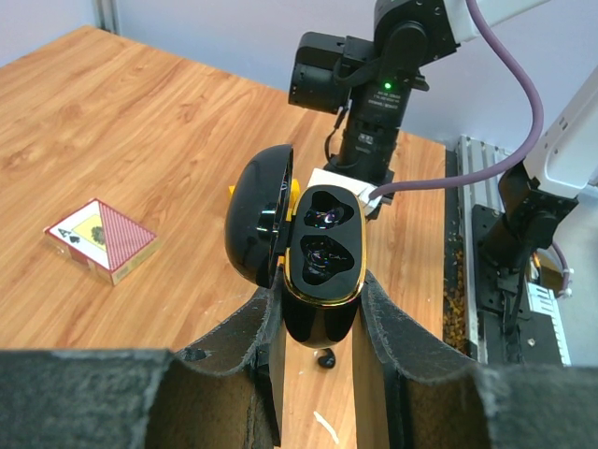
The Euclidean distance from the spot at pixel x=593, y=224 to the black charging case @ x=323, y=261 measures 746mm.
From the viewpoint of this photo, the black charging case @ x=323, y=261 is 112mm away.
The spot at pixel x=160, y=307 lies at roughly 419mm from the camera.
